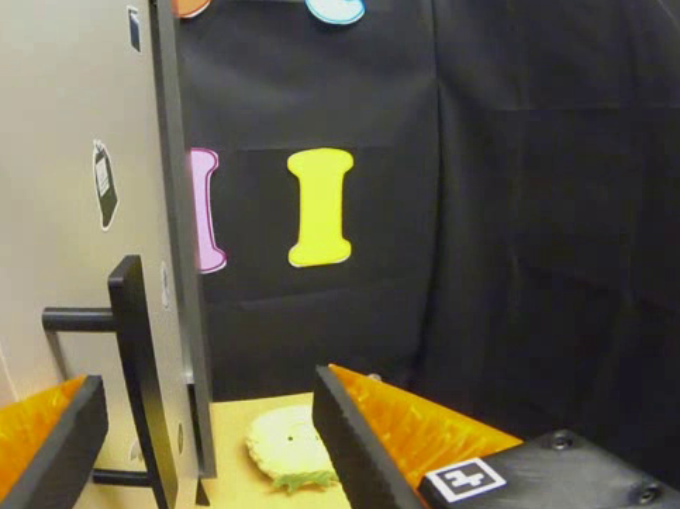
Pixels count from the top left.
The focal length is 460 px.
Input: What's the camera's distance to pixel (314, 484)?
[a] 706 mm
[b] 1498 mm
[c] 3181 mm
Output: a
Input: Give me the range from the camera to the fuzzy pale yellow slipper-like shoe at pixel (290, 447).
[a] 717 mm
[b] 504 mm
[c] 1021 mm
[d] 1454 mm
Output: a
Input: I'd like the distance from the camera to pixel (503, 118).
[a] 1588 mm
[b] 957 mm
Output: b
Input: Depth estimate for pixel (414, 59), please.
[a] 1039 mm
[b] 242 mm
[c] 501 mm
Output: a
Input: Say the depth of pixel (376, 56).
[a] 486 mm
[b] 1008 mm
Output: b
Input: What's the distance from my viewpoint to pixel (435, 205)?
[a] 353 mm
[b] 1172 mm
[c] 643 mm
Output: b
Input: depth of pixel (439, 217)
[a] 838 mm
[b] 1173 mm
Output: b
Input: Are the camera and pixel (240, 28) separated by more than 400 mm?
[a] Yes
[b] No
Output: a
